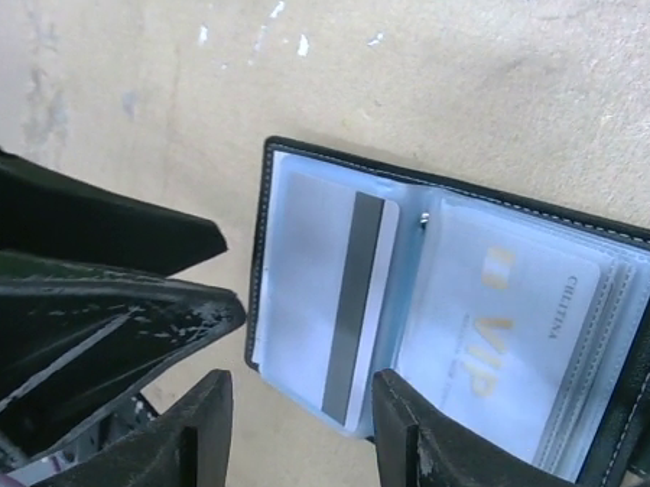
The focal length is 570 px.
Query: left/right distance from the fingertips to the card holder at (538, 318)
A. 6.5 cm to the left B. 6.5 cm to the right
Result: B
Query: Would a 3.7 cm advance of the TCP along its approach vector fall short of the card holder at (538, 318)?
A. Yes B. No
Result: B
